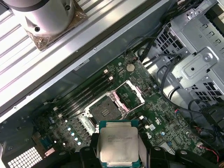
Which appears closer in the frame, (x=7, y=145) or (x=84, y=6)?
(x=7, y=145)

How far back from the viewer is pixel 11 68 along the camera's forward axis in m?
0.371

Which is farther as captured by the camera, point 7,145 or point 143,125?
point 143,125

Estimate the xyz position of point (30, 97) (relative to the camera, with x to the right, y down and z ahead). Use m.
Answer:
(-0.113, 0.017, 0.192)

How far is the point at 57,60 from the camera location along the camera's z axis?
37.0 centimetres

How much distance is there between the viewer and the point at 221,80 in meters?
0.256

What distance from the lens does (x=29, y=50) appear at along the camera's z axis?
376 millimetres

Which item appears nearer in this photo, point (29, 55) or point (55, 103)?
point (55, 103)

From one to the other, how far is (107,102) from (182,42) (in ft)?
0.659

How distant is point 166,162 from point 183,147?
0.284m

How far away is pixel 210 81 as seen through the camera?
0.264m

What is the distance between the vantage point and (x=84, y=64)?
0.246 m

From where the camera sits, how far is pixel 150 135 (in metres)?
0.329

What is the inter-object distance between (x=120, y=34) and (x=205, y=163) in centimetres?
17.1

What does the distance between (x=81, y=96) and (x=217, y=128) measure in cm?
29.2

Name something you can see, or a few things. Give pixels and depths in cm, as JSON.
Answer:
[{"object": "cpu cover", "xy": [130, 93], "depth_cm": 33.7}]

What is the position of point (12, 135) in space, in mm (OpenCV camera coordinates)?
(-168, 85, 234)

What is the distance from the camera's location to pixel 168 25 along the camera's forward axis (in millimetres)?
273
